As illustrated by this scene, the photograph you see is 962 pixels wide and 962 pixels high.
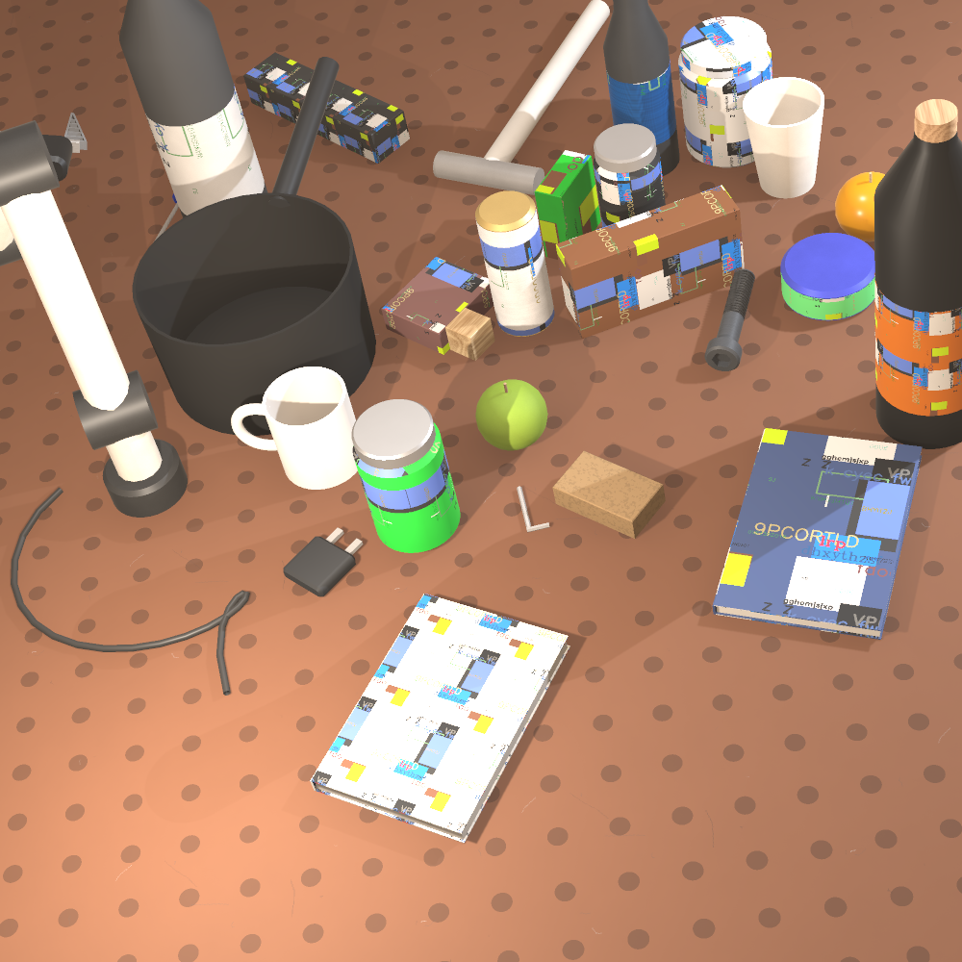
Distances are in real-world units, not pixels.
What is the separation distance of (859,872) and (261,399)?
0.664 meters

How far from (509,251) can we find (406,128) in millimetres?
348

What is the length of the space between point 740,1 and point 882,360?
643 millimetres

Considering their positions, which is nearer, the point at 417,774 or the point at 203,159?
the point at 417,774

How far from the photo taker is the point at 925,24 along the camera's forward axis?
76.05 inches

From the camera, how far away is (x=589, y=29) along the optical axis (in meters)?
1.983

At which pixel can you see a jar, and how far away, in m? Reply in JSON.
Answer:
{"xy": [721, 87], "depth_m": 1.754}

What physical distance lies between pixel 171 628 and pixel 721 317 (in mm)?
558

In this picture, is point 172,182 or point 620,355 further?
point 172,182

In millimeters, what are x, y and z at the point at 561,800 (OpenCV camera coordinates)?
(59, 235, 1389)

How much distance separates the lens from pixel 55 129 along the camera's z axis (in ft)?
6.739

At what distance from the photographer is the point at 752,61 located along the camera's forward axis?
1.746 metres

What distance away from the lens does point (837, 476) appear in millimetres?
1536

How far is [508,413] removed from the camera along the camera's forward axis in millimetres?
1588

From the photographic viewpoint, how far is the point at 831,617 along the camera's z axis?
144.5 centimetres

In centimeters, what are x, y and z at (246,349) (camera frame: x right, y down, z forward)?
(-19.9, -11.2, 160.8)

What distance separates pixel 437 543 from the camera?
1560 millimetres

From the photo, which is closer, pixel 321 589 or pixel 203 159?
pixel 321 589

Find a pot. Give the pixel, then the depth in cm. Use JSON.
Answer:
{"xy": [257, 290], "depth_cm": 181.4}
